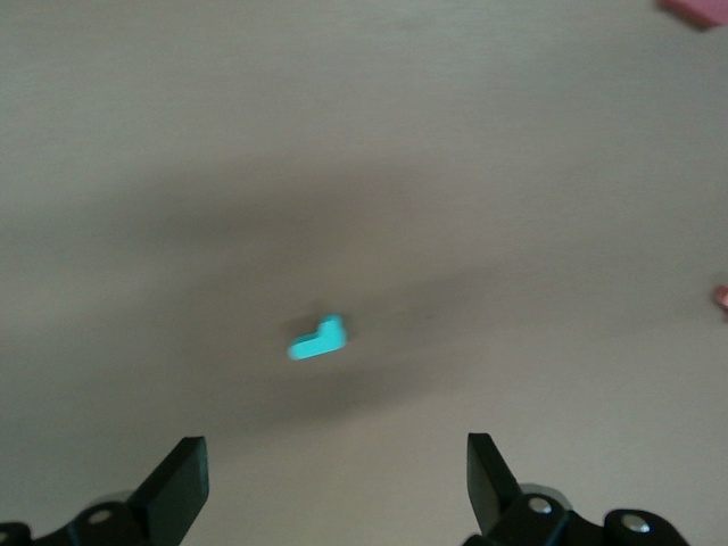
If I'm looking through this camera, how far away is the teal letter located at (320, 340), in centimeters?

21.2

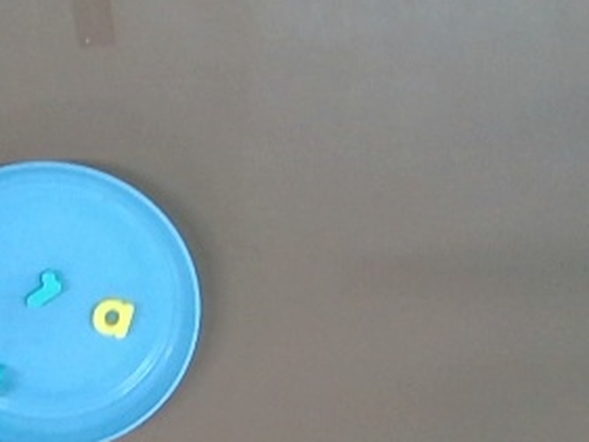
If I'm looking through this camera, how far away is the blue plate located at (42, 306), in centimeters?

52.2

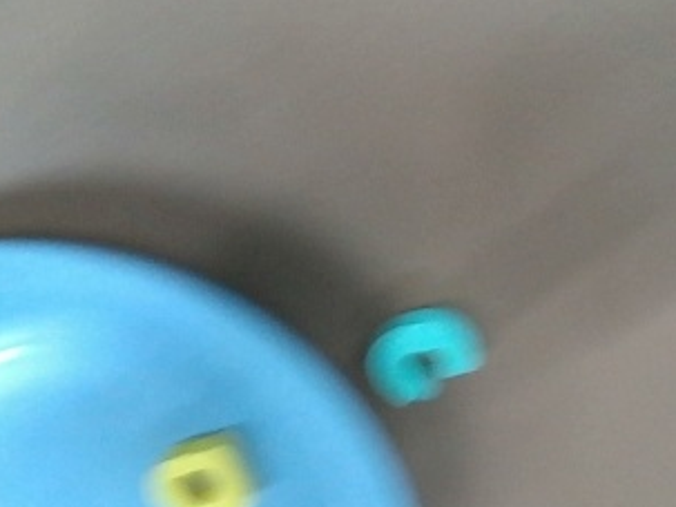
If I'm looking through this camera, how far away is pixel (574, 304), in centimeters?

22.5

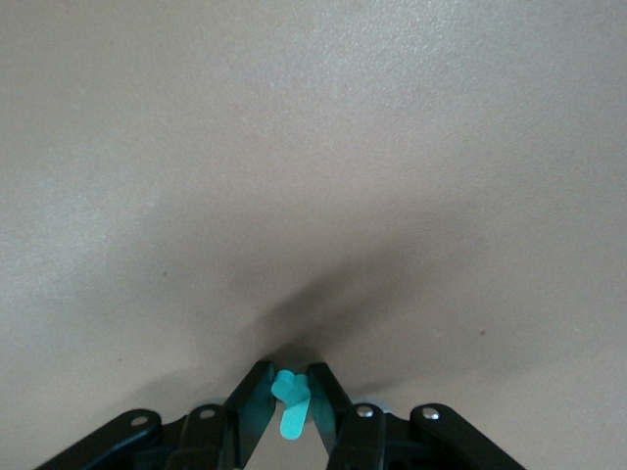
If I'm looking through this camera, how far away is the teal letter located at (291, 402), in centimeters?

12.7

